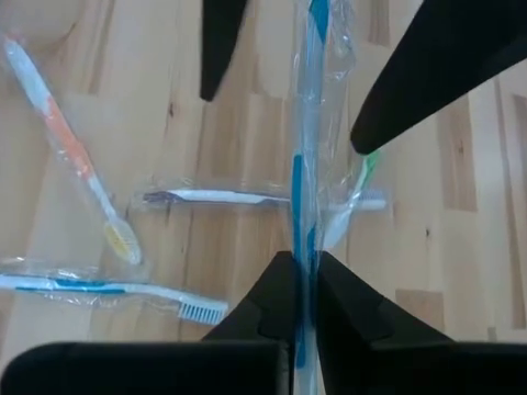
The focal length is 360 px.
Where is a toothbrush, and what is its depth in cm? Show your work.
Pixel: (120, 235)
Opposite edges: (3, 37), (136, 264)
Size in pixels = sqrt((136 - 3)**2 + (264 - 37)**2) = 263 px
Physical size ~ 18.4 cm
Depth = focal length * physical size / size in pixels = 360 * 18.4 / 263 = 25.2 cm
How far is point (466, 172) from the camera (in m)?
0.332
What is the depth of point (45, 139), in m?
0.236
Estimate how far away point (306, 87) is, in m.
0.109
